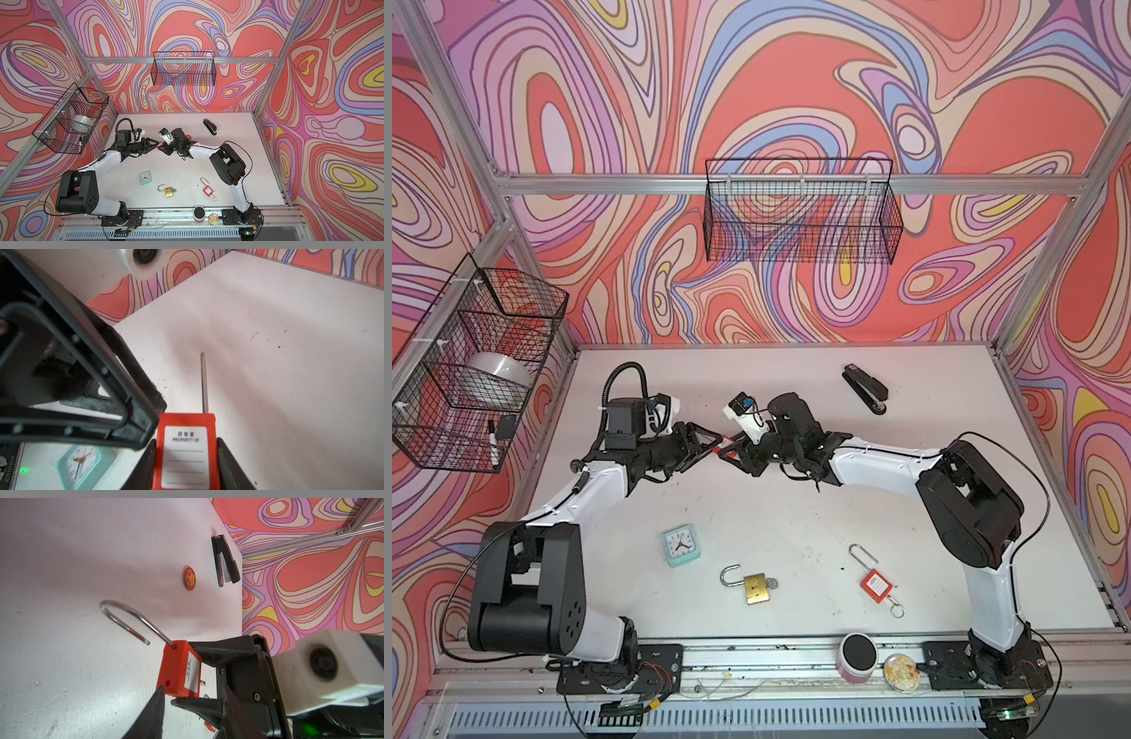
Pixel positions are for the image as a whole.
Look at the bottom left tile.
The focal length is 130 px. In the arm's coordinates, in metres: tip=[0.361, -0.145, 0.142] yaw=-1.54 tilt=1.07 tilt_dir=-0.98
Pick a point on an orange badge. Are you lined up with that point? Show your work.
Orange badge: pixel (190, 578)
Going straight down, the gripper lands at: (181, 690)
Gap right in the image ~ 0.180 m
Gap up in the image ~ 0.140 m
Image right, in the arm's axes = (cos(yaw), sin(yaw)) = (cos(-1.54), sin(-1.54)) = (0.031, -1.000)
Image up, in the arm's axes = (-sin(yaw), cos(yaw)) = (1.000, 0.031)
Move = gap right * image right + gap up * image up = 0.180 * (0.031, -1.000) + 0.140 * (1.000, 0.031) = (0.146, -0.176) m
New position = tip + move = (0.361, -0.145) + (0.146, -0.176) = (0.507, -0.321) m
Length of the move = sqrt(0.146**2 + (-0.176)**2) = 0.229 m
Lined up (within 0.02 m)? 0.229 >= 0.02, so no
